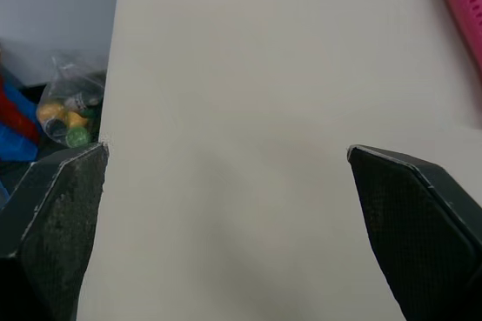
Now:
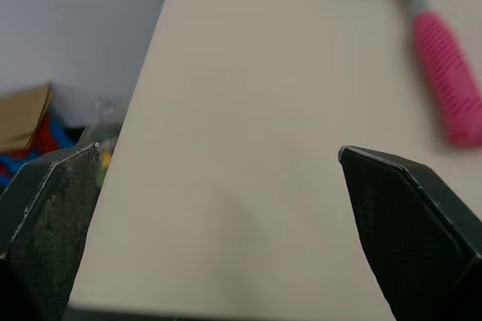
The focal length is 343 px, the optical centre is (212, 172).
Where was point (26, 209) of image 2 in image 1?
on the gripper
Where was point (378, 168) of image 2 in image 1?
on the gripper
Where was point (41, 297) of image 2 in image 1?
on the gripper
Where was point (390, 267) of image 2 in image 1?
on the gripper
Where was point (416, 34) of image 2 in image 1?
out of view
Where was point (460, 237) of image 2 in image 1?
on the gripper
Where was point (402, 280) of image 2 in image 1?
on the gripper
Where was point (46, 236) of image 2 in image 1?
on the gripper
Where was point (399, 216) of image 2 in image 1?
on the gripper
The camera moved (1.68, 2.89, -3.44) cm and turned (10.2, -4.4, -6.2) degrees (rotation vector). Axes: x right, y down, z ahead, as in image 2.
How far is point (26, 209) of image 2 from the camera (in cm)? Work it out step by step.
Same point in image 1: it moves with the camera, so can't triangulate
Depth by eye ≈ 5.9 cm
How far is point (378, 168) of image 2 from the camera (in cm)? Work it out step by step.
Same point in image 1: it moves with the camera, so can't triangulate
Depth by eye ≈ 7.8 cm
